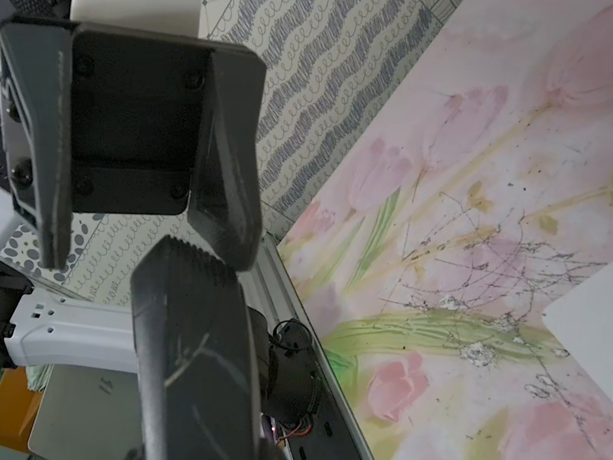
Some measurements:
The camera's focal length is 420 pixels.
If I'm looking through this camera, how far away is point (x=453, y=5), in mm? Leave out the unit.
678
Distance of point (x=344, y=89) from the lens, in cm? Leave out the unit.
67
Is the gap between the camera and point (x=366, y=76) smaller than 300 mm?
no
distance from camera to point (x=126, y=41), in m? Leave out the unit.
0.14
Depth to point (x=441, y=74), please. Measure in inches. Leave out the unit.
23
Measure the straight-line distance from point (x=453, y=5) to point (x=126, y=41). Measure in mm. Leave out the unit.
647
